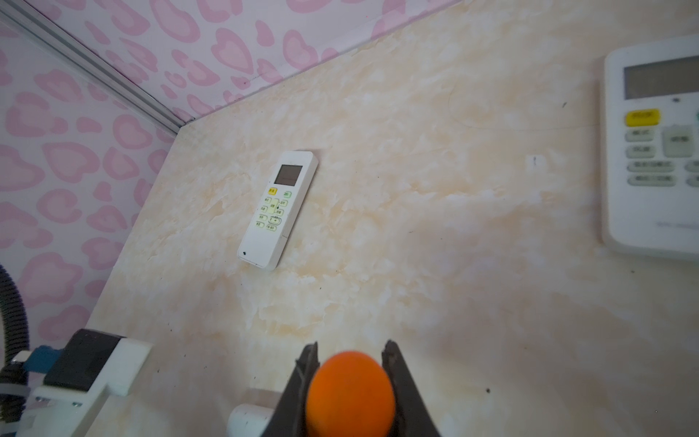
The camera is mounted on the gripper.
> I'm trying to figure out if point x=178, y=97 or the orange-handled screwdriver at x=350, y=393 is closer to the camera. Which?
The orange-handled screwdriver at x=350, y=393
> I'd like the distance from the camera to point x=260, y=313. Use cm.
24.6cm
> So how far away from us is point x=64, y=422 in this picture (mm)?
147mm
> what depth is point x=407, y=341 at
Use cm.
17.3cm
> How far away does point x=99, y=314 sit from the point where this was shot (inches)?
16.1in
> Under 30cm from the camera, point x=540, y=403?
Yes
